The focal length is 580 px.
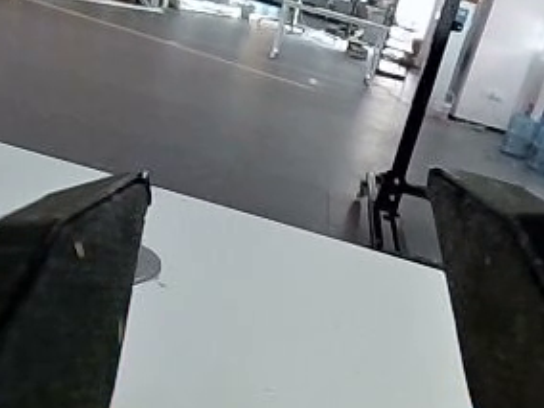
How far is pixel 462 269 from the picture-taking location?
8.8cm

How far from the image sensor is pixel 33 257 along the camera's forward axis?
66 mm

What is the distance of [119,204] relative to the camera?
0.088m

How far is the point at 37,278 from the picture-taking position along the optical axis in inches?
2.57

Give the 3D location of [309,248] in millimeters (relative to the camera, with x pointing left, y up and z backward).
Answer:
(-29, -33, -447)

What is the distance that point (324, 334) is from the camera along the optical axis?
1.146 feet

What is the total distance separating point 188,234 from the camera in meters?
0.418

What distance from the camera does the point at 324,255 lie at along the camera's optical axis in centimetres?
44.0

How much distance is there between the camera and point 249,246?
0.426 m

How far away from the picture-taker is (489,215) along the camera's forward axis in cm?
7.7
